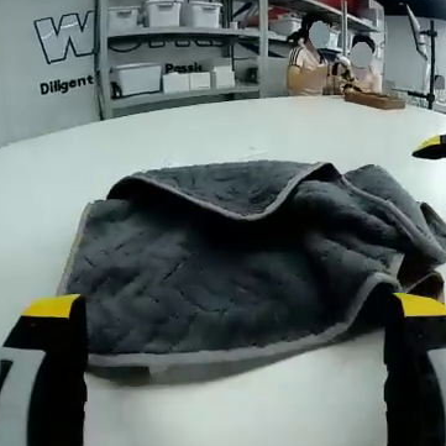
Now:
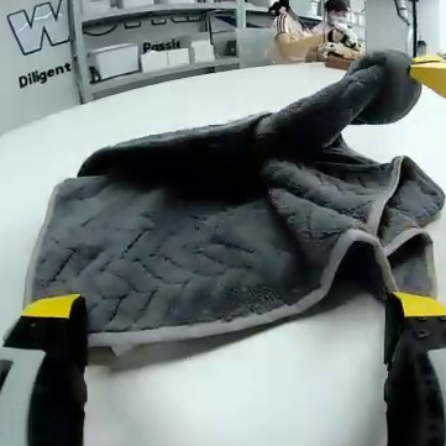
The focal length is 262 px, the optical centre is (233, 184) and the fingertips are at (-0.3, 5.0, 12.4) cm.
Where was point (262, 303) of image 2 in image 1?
[292, 332]
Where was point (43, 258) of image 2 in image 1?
[76, 277]
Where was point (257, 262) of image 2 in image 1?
[288, 295]
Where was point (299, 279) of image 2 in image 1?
[326, 313]
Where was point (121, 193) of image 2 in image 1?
[153, 219]
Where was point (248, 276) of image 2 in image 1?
[280, 307]
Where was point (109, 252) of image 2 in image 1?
[145, 277]
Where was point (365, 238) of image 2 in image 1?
[388, 280]
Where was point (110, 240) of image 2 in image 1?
[146, 265]
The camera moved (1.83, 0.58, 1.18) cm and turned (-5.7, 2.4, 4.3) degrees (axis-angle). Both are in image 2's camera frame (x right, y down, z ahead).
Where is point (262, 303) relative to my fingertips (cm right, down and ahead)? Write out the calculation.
In image 1: (292, 332)
Lens distortion: too large to triangulate
Depth ≈ 13.3 cm
Right of the camera ≈ 1.6 cm
Down from the camera ≈ 6.5 cm
From the fingertips = (right, down, depth) − fingertips = (1.6, 6.5, 13.3) − (-0.3, 5.0, 12.4) = (1.9, 1.5, 0.9) cm
Would closing now pinch that exact spot? maybe
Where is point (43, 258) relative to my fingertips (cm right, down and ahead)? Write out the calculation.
In image 1: (76, 277)
Lens distortion: too large to triangulate
Depth ≈ 13.5 cm
Right of the camera ≈ -12.6 cm
Down from the camera ≈ 4.9 cm
From the fingertips = (right, down, depth) − fingertips = (-12.6, 4.9, 13.5) − (-0.3, 5.0, 12.4) = (-12.3, -0.1, 1.1) cm
Would closing now pinch that exact spot? no
